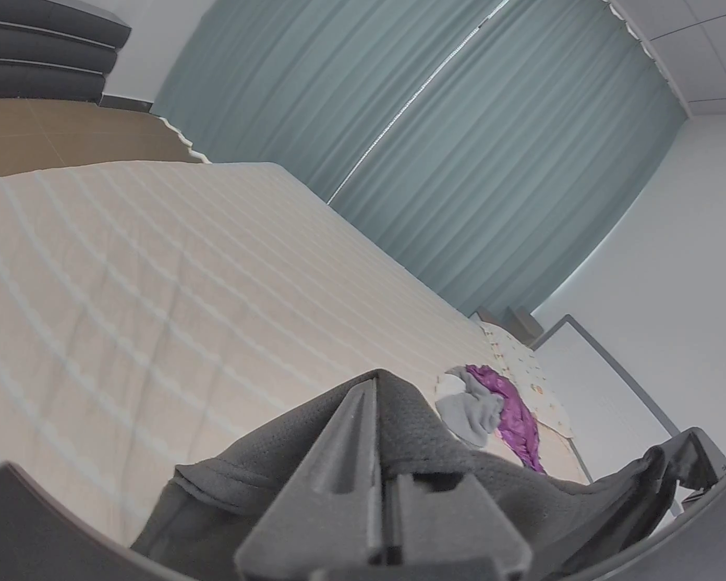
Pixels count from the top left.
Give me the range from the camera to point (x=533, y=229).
1.59 metres.
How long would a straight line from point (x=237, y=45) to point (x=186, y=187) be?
1.54 metres.
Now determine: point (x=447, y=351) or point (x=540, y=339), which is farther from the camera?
Point (x=540, y=339).
